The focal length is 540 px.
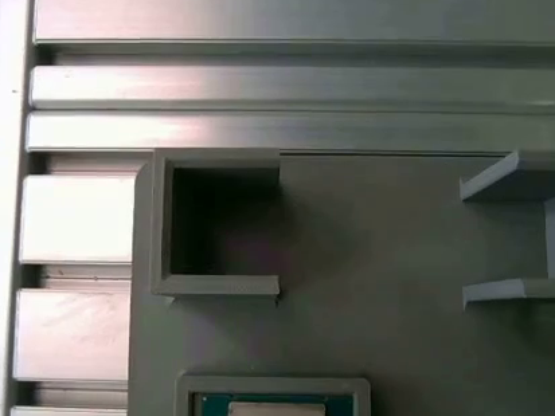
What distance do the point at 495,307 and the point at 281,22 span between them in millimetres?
122

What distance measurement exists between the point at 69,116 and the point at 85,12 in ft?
0.128

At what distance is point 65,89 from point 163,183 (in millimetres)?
79

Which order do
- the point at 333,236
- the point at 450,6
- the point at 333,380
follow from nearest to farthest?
the point at 333,380
the point at 333,236
the point at 450,6

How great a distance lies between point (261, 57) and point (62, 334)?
12.0 cm

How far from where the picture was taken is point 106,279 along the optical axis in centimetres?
18.1

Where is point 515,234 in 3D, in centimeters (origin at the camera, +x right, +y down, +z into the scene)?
(7.8, 0.9, 17.8)

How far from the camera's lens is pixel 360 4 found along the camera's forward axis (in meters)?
0.199

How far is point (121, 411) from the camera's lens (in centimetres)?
17.0

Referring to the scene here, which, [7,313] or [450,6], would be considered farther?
[450,6]

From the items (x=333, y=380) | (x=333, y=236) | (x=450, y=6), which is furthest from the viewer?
(x=450, y=6)

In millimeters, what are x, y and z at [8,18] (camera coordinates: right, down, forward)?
(-98, -70, 195)

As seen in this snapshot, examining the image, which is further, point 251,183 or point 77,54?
point 77,54

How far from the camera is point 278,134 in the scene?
0.189 m

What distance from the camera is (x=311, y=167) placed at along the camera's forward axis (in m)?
0.182

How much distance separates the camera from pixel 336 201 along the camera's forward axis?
0.179 m

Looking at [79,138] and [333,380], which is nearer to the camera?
[333,380]

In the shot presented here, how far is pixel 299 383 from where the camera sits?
158 millimetres

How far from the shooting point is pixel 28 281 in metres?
0.181

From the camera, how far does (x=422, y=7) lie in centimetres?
19.9

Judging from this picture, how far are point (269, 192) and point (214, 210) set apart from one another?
2.0cm

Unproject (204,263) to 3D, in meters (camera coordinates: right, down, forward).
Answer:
(-0.024, 0.018, 0.173)
